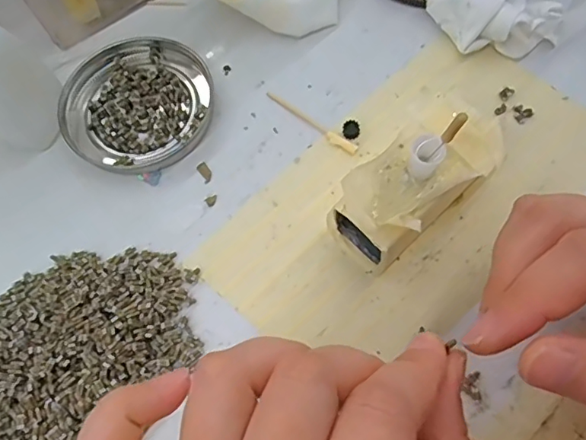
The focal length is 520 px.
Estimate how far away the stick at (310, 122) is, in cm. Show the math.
Edge pixels: (266, 95), (356, 151)
Physical size ≈ 5.5 cm
Size in the image = √((356 − 266)² + (151 − 95)²) = 106 px
Depth = focal length × physical size ÷ size in the image = 520 × 5.5 ÷ 106 = 27.0 cm
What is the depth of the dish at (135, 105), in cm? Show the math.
Edge pixels: (58, 105), (212, 105)
Physical size ≈ 8.2 cm
Size in the image = 212 − 58 = 154 px
Depth = focal length × physical size ÷ size in the image = 520 × 8.2 ÷ 154 = 27.7 cm
